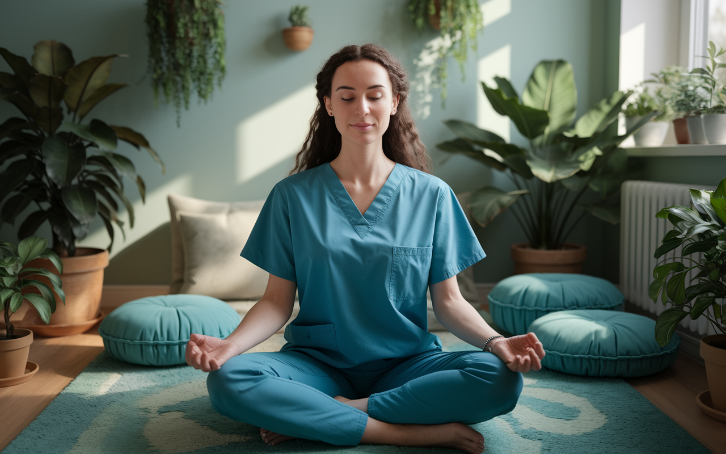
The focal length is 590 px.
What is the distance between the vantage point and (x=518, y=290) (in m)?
2.51

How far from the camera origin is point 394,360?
1.63 m

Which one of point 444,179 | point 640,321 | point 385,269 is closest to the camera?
point 385,269

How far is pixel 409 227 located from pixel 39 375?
4.90 ft

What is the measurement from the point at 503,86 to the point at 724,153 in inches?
43.4

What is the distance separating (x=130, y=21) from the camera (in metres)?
3.07

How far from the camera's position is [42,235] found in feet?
10.3

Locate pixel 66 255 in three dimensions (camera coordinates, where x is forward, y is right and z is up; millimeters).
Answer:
(2697, -1353, -131)

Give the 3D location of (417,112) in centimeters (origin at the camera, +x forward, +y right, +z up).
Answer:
(321, 30, 62)

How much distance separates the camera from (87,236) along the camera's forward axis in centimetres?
322

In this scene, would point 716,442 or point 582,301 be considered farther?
point 582,301

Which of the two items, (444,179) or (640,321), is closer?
(640,321)

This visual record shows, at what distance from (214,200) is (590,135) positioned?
1980 millimetres

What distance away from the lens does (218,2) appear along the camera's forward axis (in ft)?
9.84

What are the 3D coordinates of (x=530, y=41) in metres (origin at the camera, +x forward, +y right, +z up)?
(3.19, 0.90, 1.00)

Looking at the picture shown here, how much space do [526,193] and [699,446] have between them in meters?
1.73

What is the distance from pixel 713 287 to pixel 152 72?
2.72 m

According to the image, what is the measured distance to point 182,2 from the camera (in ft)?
9.64

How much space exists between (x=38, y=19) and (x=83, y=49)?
0.27 m

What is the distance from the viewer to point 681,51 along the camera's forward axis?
301 cm

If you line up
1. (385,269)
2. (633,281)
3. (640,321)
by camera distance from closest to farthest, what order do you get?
1. (385,269)
2. (640,321)
3. (633,281)

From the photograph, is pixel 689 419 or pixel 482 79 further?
pixel 482 79

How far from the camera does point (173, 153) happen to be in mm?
3170
